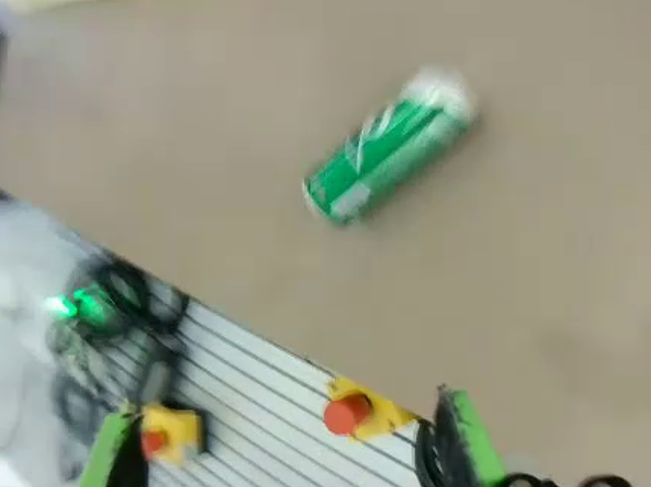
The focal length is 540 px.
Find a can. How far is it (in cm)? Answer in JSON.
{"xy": [389, 147], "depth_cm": 36.8}
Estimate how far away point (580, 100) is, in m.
0.33
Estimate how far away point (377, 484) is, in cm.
59.6
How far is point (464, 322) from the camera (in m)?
0.39
